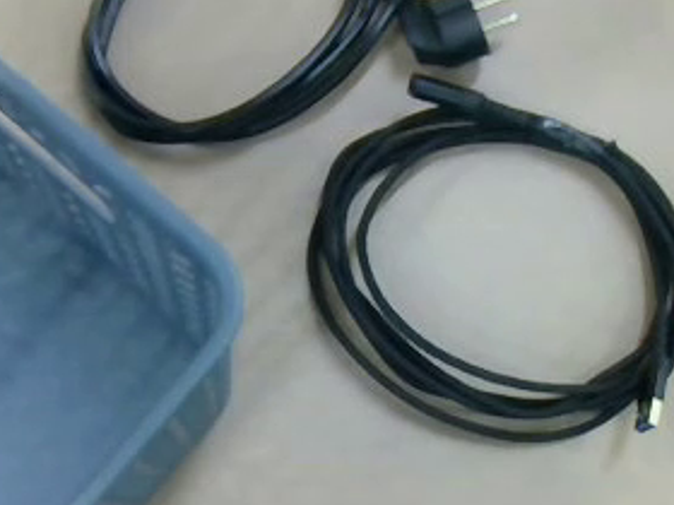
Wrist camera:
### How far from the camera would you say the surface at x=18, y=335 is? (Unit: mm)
367

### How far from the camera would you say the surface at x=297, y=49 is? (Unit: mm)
419

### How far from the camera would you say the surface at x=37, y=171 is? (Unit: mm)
343

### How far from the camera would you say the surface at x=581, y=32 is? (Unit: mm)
430

